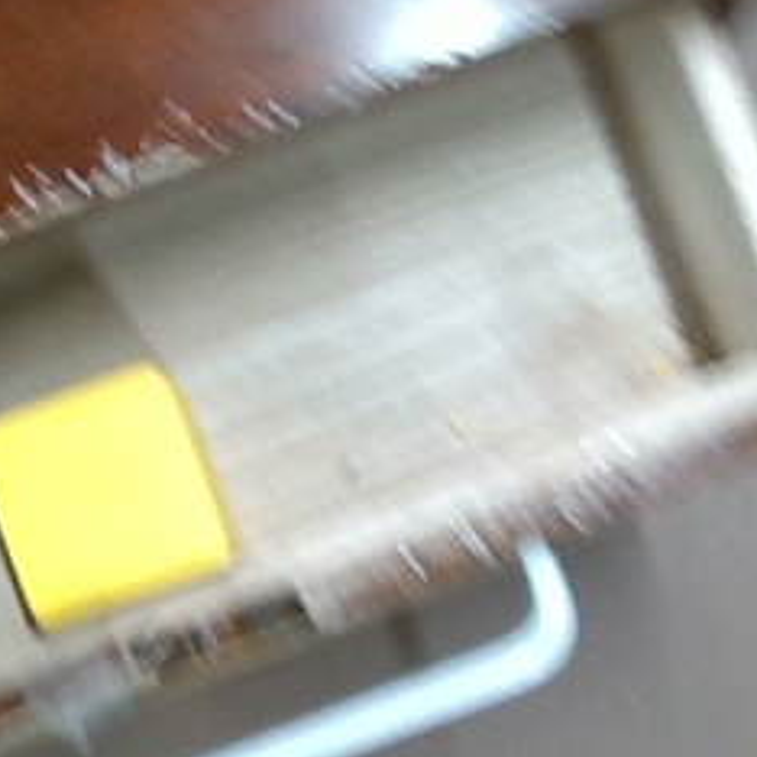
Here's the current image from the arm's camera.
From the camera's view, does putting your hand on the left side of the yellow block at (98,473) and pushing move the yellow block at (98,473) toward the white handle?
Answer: yes
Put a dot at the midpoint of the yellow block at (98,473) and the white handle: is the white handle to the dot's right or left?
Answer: right
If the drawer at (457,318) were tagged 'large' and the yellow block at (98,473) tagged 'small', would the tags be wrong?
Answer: no
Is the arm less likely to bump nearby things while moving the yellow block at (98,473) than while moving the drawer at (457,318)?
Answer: yes
